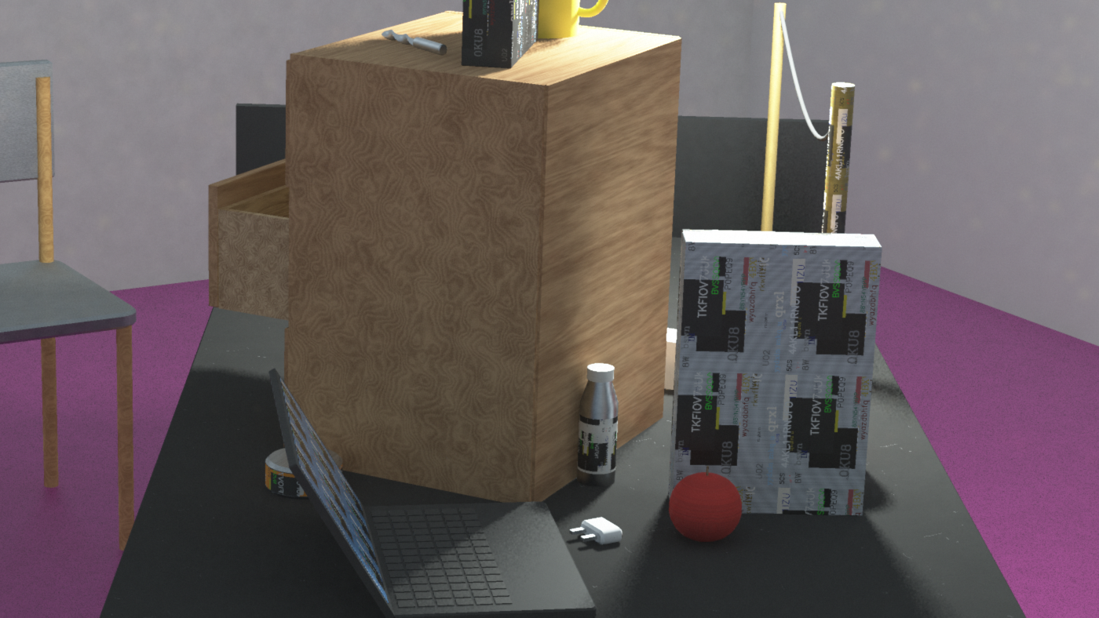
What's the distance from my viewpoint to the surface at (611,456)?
2.76m
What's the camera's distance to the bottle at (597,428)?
2.74m
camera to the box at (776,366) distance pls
2.65m
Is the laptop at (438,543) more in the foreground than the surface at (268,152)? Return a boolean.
true
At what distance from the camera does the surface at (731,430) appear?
2.67m
